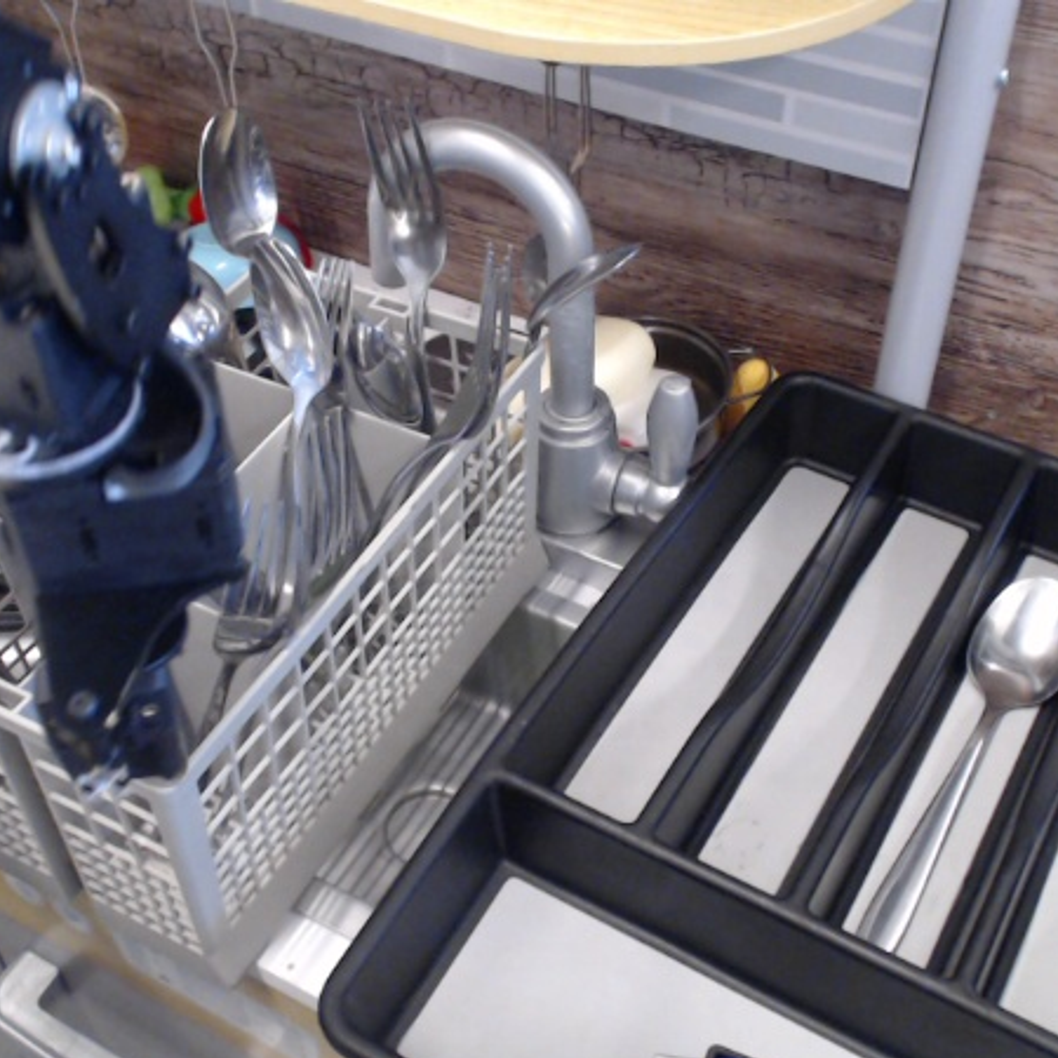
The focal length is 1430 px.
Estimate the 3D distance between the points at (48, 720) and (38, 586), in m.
0.031
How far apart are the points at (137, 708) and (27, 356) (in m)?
0.091
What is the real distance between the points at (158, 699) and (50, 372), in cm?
8.5
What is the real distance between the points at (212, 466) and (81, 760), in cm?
7.2
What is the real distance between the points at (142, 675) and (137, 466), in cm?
5.4
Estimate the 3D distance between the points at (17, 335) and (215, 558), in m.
0.073
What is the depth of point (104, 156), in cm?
25.4
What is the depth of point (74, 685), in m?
0.302
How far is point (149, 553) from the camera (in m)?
0.314
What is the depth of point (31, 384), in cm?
27.3
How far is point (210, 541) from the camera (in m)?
0.315
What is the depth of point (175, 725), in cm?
33.4
